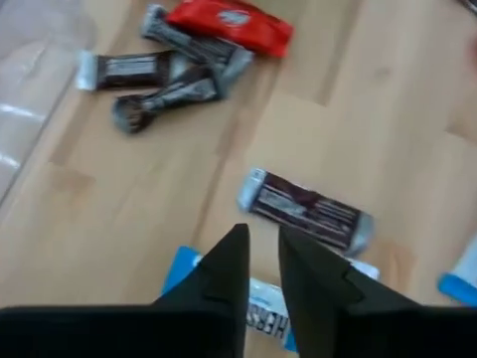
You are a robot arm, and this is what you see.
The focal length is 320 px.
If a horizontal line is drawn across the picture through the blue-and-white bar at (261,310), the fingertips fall above it.
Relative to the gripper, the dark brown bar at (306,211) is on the right.
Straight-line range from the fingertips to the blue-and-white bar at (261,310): 10.7 cm.
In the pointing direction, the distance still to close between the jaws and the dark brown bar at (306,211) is 9.6 cm.
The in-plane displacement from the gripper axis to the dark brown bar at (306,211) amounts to 3.6 cm right and 3.5 cm down.
